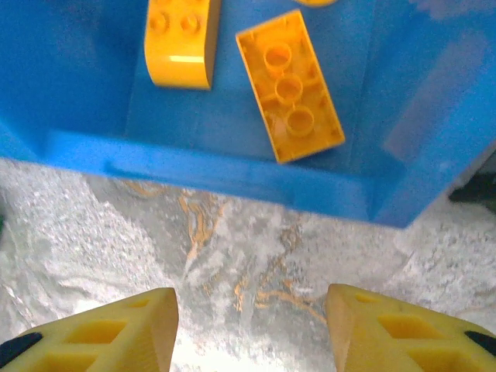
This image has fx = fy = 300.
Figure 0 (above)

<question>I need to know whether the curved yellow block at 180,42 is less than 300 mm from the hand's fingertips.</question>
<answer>yes</answer>
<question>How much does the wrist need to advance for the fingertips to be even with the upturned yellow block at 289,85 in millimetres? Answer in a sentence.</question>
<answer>Depth-wise, along the approach, the upturned yellow block at 289,85 lies in front of the fingers by 77 mm.</answer>
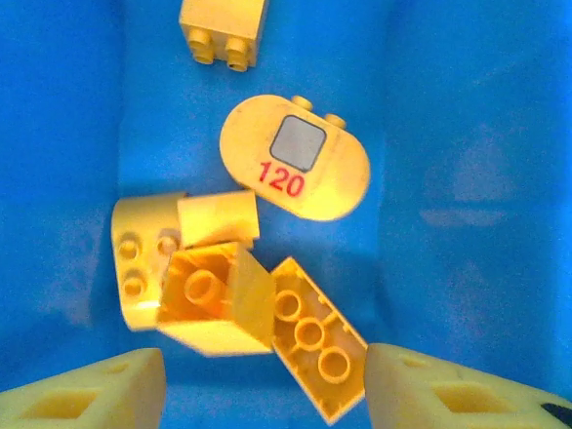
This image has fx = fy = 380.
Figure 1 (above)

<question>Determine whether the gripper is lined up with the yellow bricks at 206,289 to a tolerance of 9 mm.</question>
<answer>no</answer>
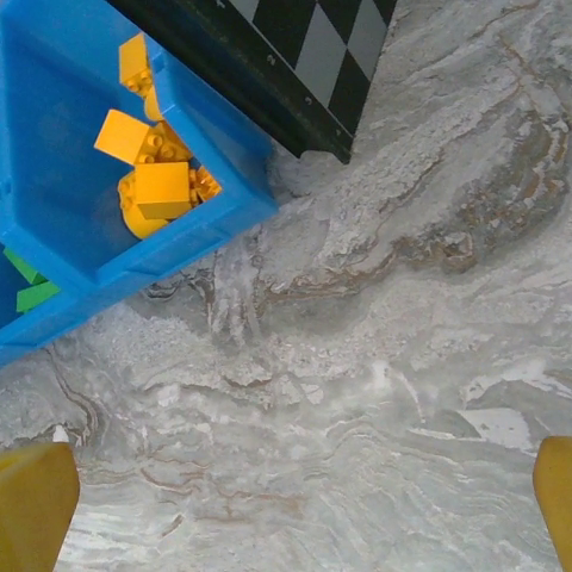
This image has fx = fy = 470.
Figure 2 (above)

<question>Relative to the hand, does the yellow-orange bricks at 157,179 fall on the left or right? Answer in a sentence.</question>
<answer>Compared with the jaws, the yellow-orange bricks at 157,179 are off to the left.</answer>
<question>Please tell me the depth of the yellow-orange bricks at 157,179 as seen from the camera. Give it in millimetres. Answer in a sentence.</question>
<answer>The picture puts the yellow-orange bricks at 157,179 at a depth of 341 mm.</answer>
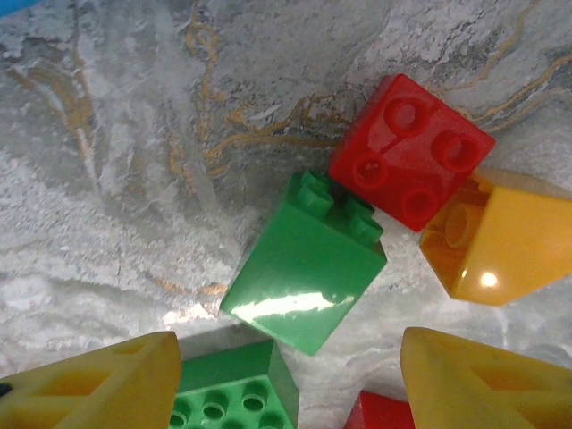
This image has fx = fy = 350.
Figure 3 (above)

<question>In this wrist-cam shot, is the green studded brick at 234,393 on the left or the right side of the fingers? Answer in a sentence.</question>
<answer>In the photo, the green studded brick at 234,393 is found to the left of the gripper.</answer>
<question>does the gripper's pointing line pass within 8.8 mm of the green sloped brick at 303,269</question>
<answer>no</answer>
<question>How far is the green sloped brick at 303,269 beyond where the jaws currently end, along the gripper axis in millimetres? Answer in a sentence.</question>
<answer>In the gripper's forward direction, the gap from the tips to the green sloped brick at 303,269 measures 8 mm.</answer>
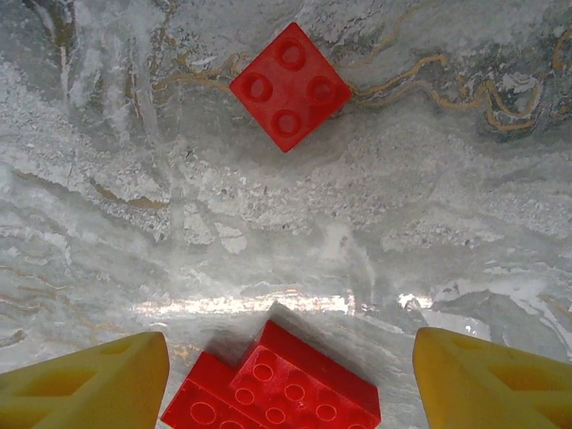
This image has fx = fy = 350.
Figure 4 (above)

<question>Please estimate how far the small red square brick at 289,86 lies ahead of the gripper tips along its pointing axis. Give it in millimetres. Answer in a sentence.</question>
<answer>Only counting the approach direction, the small red square brick at 289,86 is forward of the fingertip plane by 56 mm.</answer>
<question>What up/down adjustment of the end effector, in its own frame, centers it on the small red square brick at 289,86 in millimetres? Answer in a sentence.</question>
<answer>In the gripper frame, the vertical correction needed to align with the small red square brick at 289,86 is 61 mm up.</answer>
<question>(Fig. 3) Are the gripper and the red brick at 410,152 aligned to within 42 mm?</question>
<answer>no</answer>
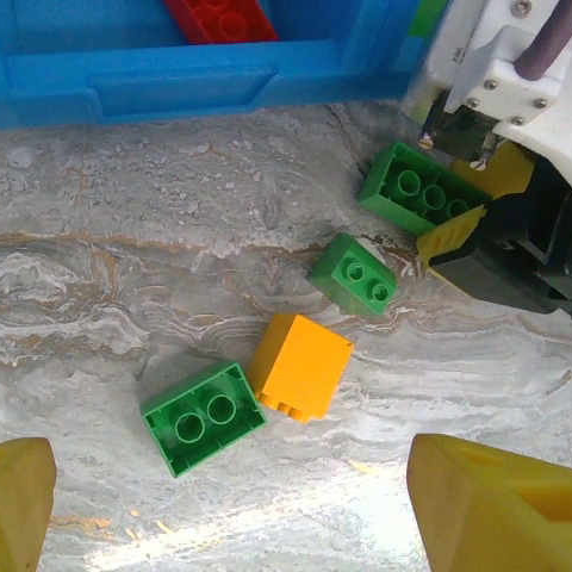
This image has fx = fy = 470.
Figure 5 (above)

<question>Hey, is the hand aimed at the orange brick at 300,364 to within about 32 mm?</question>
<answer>no</answer>
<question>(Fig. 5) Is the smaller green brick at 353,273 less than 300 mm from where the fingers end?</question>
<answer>yes</answer>
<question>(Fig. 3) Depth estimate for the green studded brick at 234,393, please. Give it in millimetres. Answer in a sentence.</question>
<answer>From the lens, the green studded brick at 234,393 is about 127 mm away.</answer>
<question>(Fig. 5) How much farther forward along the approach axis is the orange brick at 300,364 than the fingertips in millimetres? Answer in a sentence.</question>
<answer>The forward distance from the fingertips along the gripper's pointing direction to the orange brick at 300,364 is 104 mm.</answer>
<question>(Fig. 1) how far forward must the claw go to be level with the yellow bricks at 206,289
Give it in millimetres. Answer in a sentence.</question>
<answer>Only counting the approach direction, the yellow bricks at 206,289 are forward of the fingertip plane by 37 mm.</answer>
